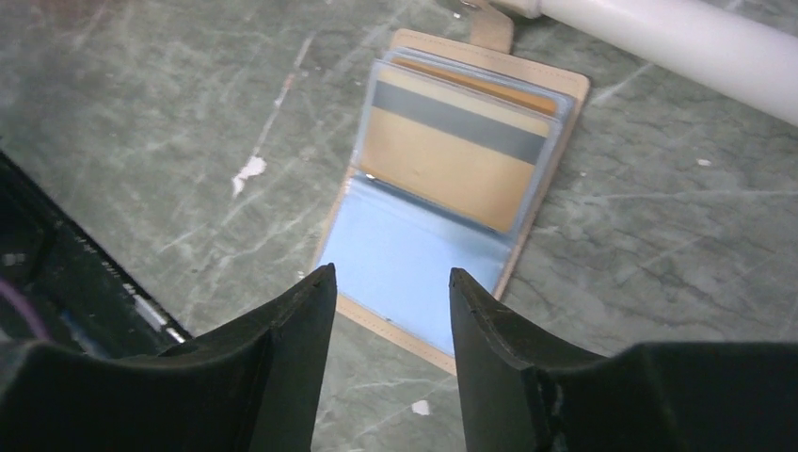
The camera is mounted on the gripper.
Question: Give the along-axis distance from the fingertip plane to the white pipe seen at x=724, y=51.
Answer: Estimated 2.6 inches.

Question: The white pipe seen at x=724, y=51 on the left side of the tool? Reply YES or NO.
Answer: NO

